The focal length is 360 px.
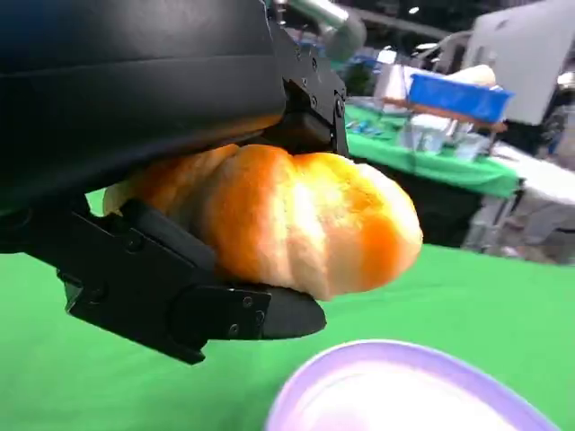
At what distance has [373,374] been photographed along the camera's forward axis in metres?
0.26

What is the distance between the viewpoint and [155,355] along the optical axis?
0.25 meters

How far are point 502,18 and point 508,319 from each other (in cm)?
124.1

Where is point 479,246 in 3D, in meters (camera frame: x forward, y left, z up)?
(0.896, -0.476, -0.076)

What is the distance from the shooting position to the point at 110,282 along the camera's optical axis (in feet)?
0.25

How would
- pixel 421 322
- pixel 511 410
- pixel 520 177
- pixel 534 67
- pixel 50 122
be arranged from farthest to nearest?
1. pixel 534 67
2. pixel 520 177
3. pixel 421 322
4. pixel 511 410
5. pixel 50 122

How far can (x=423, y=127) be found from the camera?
844mm

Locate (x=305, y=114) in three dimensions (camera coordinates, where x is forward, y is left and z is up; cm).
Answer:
(12.4, -0.4, 3.6)

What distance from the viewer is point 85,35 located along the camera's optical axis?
5.5 cm

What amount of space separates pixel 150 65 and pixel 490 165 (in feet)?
3.08

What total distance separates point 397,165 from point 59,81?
798 mm

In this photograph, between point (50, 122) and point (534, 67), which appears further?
point (534, 67)

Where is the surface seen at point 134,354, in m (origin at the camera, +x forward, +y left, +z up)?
(0.250, 0.112, -0.098)

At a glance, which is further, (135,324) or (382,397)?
(382,397)

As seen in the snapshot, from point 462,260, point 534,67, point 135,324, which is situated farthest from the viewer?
point 534,67

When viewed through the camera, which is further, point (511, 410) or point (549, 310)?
point (549, 310)

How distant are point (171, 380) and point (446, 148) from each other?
2.787 feet

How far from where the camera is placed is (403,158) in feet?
2.62

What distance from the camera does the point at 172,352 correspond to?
8.5cm

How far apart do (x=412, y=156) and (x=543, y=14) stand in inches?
28.50

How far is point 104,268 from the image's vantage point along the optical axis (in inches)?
2.93

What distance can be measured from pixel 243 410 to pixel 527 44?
1.34 meters

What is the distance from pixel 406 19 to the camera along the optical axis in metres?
3.82
